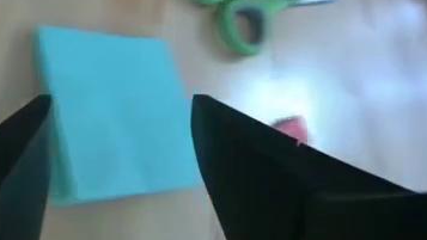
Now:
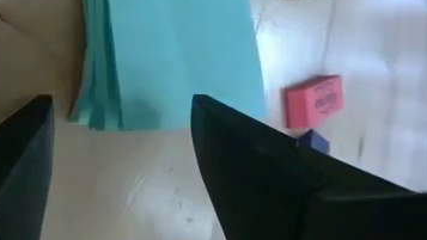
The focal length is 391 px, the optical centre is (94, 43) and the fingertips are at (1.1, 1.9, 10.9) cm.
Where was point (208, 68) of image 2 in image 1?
[152, 145]
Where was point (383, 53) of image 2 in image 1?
[343, 83]
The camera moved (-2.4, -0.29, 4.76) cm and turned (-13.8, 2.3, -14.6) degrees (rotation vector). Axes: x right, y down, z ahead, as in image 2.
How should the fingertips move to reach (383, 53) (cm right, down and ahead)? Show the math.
Same point in image 1: (343, 83)
Lens distortion: small
Corrected for the turn = (343, 83) rotated by (13.8, -2.3, 14.6) degrees = (313, 47)
Parallax in x = 313 − 383 = -70 px
Pixels from centre = 313 − 94 = 219 px
Depth = (focal length × move right − pixels from centre × move ahead) / parallax = (391 × (-2.4) − 219 × 4.76) / (-70) = (-938.4 − 1042.44) / (-70) = -1980.84 / (-70) = 28.3 cm
Right of the camera ≈ 21.2 cm
Down from the camera ≈ 0.7 cm
From the fingertips = (right, down, depth) − fingertips = (21.2, 0.7, 28.3) − (1.1, 1.9, 10.9) = (20.1, -1.2, 17.4) cm
Between the fingers? no
